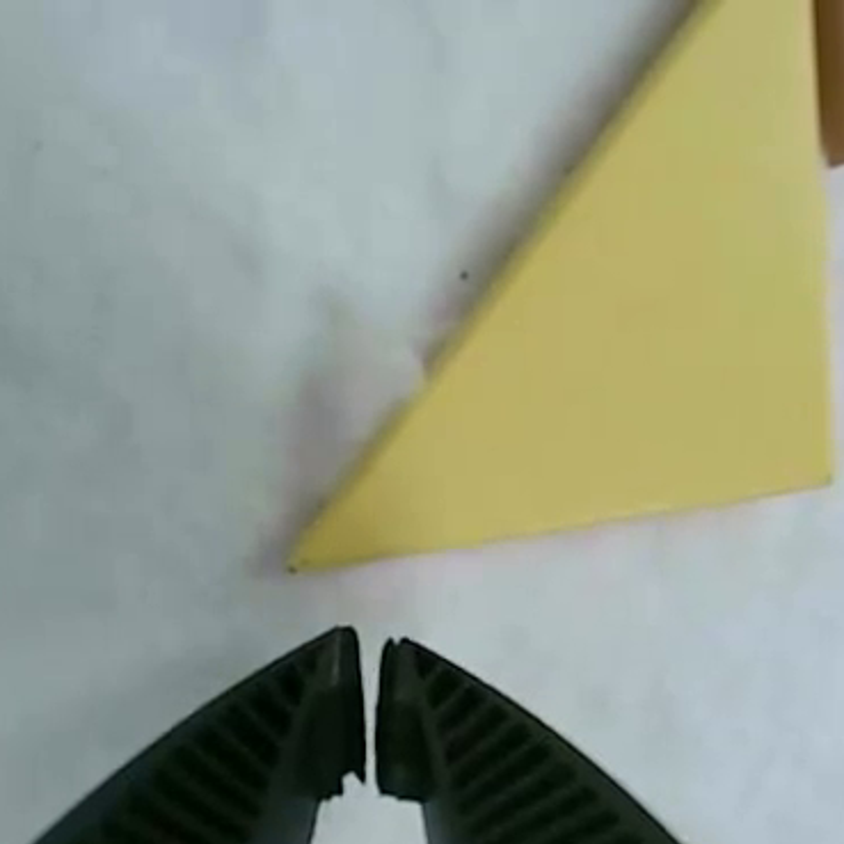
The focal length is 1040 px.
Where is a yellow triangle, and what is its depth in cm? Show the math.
Location: (634, 371)
Opposite edges: (518, 258), (819, 482)
Span in the image = √((819 − 518)² + (482 − 258)²) = 375 px
True span ≈ 5.2 cm
Distance from the camera = focal length × true span / span in the image = 1040 × 5.2 / 375 = 14.4 cm
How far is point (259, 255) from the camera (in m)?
0.137
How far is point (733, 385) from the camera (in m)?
0.142
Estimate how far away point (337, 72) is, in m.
0.134
